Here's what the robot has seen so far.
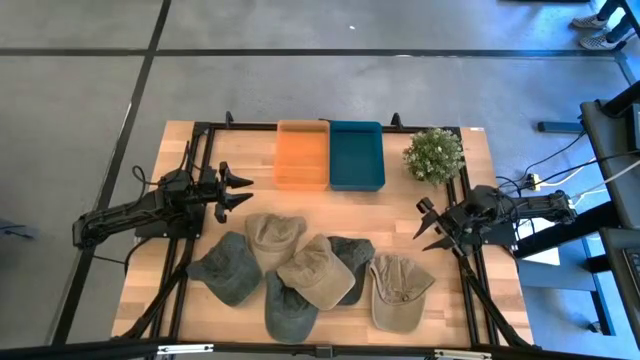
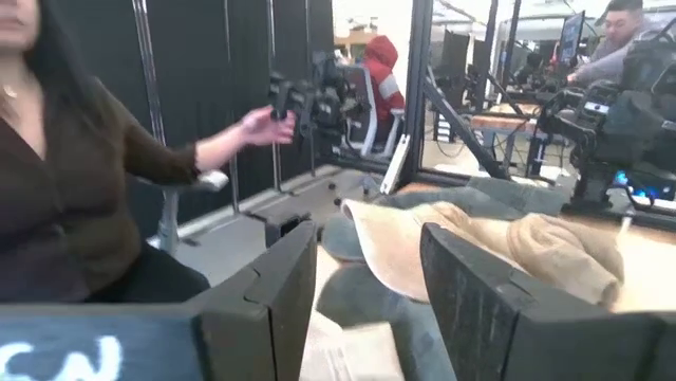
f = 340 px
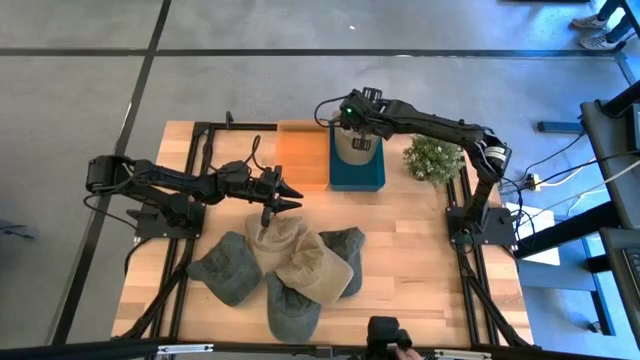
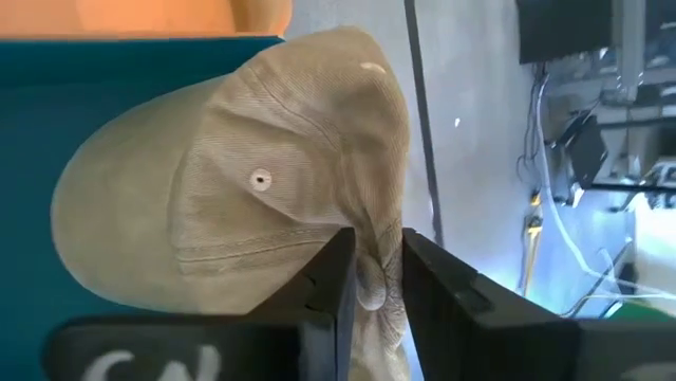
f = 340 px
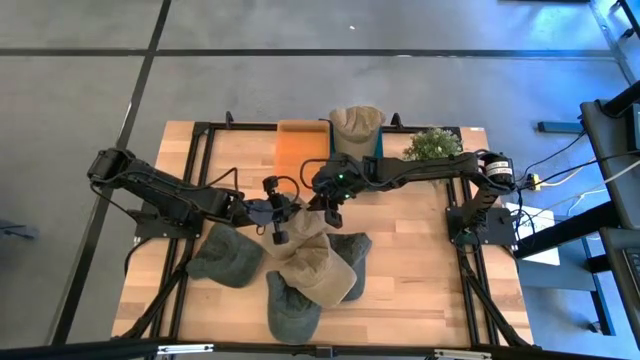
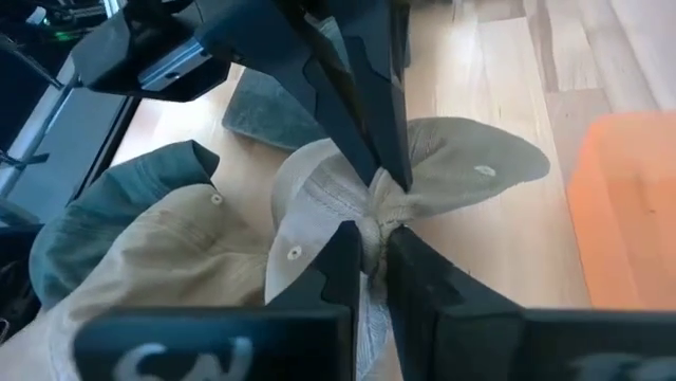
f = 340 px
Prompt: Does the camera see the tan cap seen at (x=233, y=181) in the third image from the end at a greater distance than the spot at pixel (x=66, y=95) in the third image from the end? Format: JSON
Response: {"result": false}

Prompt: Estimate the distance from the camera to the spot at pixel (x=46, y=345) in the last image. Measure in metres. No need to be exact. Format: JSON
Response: {"result_m": 0.2}

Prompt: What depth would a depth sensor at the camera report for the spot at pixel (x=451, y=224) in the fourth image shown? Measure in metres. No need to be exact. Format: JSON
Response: {"result_m": 1.9}

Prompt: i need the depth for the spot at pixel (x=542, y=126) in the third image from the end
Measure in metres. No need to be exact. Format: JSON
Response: {"result_m": 2.6}

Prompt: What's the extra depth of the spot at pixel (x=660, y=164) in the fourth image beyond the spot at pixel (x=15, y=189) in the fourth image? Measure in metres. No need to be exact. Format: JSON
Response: {"result_m": 2.5}

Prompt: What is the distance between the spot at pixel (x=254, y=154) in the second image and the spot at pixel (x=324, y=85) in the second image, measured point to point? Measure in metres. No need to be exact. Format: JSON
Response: {"result_m": 2.2}

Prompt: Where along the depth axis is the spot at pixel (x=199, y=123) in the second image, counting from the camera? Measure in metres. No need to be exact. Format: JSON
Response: {"result_m": 2.3}

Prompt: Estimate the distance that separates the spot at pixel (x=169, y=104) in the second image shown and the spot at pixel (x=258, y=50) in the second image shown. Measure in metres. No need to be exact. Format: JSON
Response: {"result_m": 0.8}

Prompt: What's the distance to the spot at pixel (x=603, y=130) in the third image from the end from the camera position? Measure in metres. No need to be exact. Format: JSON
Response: {"result_m": 2.7}

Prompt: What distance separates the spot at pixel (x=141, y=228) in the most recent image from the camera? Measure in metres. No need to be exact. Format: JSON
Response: {"result_m": 0.2}

